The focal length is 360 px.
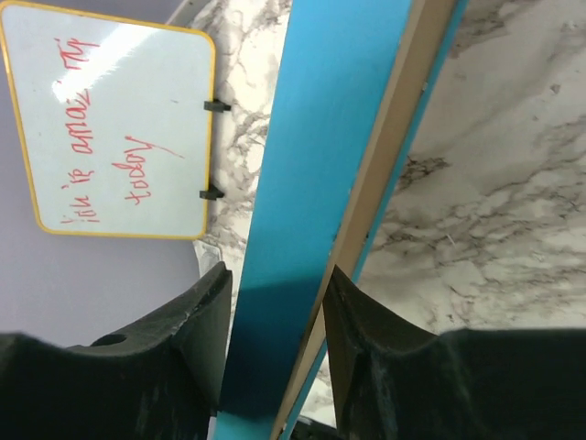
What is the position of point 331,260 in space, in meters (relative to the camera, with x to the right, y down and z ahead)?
(0.010, 0.011, 0.104)

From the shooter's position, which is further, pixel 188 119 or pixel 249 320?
pixel 188 119

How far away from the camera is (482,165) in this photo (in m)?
0.340

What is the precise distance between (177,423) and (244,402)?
0.057 metres

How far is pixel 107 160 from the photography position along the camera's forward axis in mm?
574

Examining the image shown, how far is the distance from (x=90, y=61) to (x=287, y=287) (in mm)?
550

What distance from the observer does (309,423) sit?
2.048 ft

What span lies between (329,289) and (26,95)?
59.6 centimetres

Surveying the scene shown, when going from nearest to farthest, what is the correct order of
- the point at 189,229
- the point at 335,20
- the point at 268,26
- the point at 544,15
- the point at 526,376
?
the point at 526,376, the point at 335,20, the point at 544,15, the point at 268,26, the point at 189,229

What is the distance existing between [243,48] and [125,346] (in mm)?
535

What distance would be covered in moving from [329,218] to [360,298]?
0.93 inches

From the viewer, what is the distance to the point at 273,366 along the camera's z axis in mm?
117

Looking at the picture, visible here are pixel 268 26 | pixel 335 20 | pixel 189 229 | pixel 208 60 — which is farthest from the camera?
pixel 189 229

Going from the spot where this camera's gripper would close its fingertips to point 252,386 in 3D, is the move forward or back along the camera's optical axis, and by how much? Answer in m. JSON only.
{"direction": "back", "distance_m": 0.028}

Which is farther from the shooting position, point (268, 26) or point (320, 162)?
point (268, 26)

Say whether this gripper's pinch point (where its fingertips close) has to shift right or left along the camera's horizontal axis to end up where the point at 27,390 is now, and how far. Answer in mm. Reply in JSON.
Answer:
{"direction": "left", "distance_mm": 21}

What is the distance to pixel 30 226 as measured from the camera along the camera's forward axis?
1.985ft

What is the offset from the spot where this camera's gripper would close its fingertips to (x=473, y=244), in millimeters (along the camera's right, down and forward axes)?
(187, 2, 214)

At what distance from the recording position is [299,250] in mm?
102

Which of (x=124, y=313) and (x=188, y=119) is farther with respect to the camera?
(x=124, y=313)

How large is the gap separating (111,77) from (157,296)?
42.8cm

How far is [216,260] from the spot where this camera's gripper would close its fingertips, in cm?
57.8

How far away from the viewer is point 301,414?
2.105 ft

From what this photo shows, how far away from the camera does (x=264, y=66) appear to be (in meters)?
0.499

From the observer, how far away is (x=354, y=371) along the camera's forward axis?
68 mm

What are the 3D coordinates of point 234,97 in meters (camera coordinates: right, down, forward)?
(-0.095, -0.194, 0.557)

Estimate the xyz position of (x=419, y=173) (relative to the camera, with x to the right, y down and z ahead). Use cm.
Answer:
(13.3, -5.3, 38.4)
